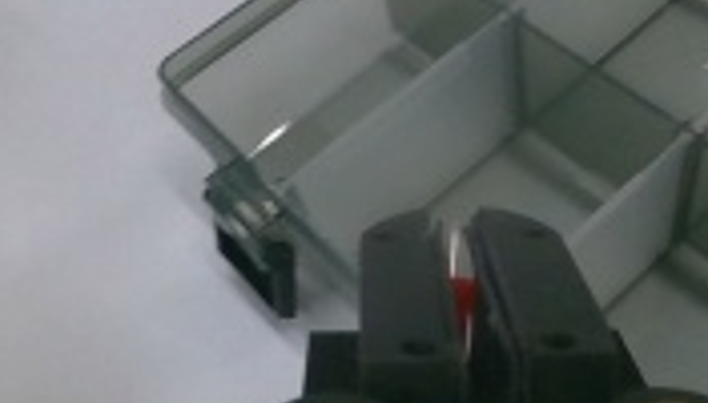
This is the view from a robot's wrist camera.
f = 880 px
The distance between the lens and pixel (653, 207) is 0.169 metres.
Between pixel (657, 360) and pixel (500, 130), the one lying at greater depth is pixel (500, 130).
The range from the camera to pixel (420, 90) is 0.185 metres.
